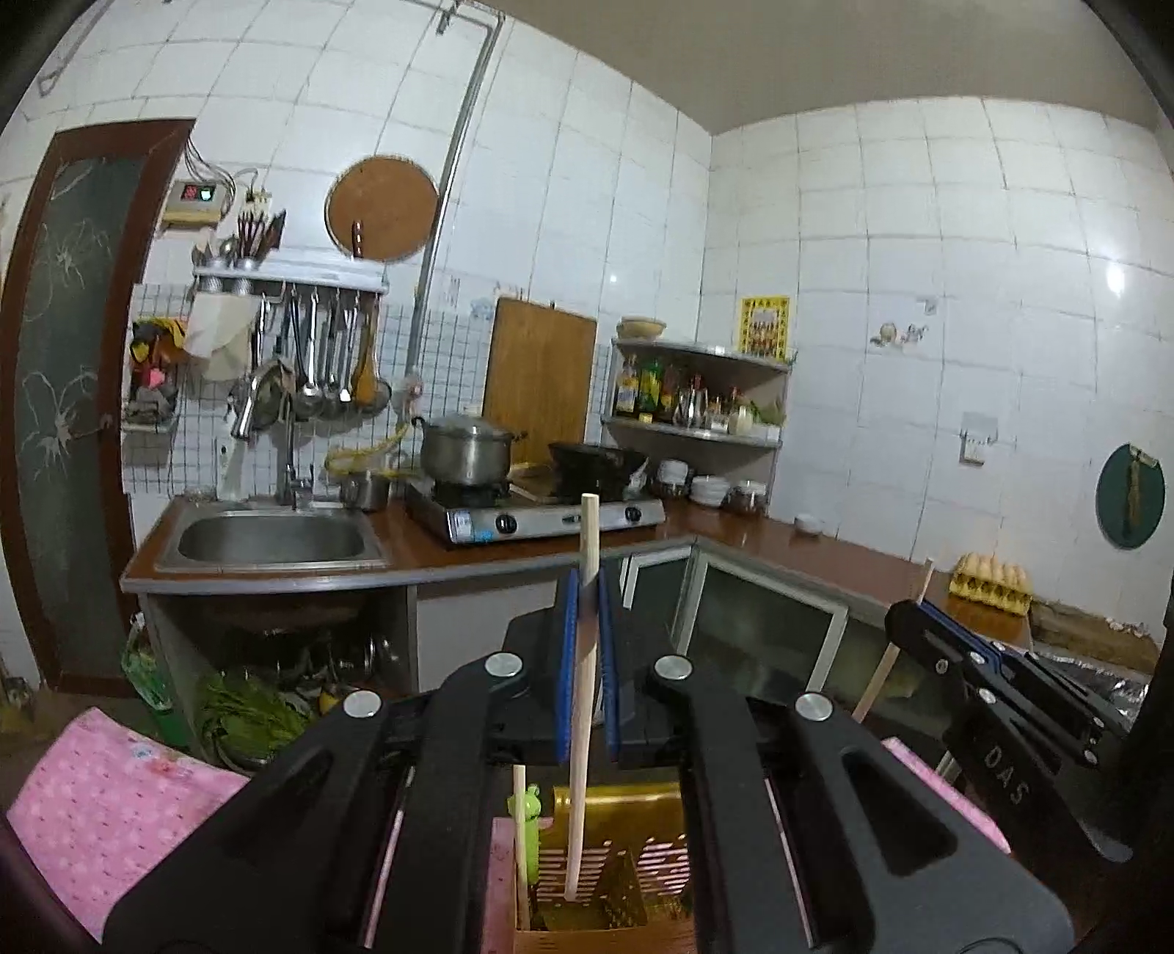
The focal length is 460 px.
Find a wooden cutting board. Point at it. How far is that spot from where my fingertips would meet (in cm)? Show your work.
Where the fingertips would meet: at (585, 586), depth: about 13.1 cm
Wooden cutting board: at (540, 349), depth: about 157.1 cm
Ahead = object depth - fingertip depth = 157.1 - 13.1 = 144.0 cm
Right of the fingertips: about -16.4 cm
Down from the fingertips: about -45.5 cm
Distance = sqrt(ahead^2 + right^2 + down^2) = sqrt(144.0^2 + (-16.4)^2 + (-45.5)^2) = 151.9 cm
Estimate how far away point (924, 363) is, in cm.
128.3
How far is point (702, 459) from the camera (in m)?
2.039
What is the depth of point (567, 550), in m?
1.092
